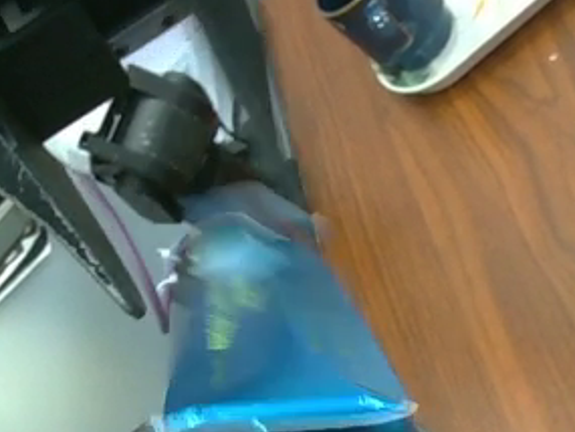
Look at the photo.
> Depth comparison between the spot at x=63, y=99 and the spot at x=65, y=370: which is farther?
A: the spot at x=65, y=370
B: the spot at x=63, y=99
A
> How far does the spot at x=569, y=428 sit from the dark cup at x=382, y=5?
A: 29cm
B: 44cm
A
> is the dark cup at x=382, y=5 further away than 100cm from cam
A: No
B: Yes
A
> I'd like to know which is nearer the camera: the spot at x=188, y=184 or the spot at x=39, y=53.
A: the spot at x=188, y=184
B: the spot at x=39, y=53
B
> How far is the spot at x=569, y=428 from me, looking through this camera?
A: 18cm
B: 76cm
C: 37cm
C
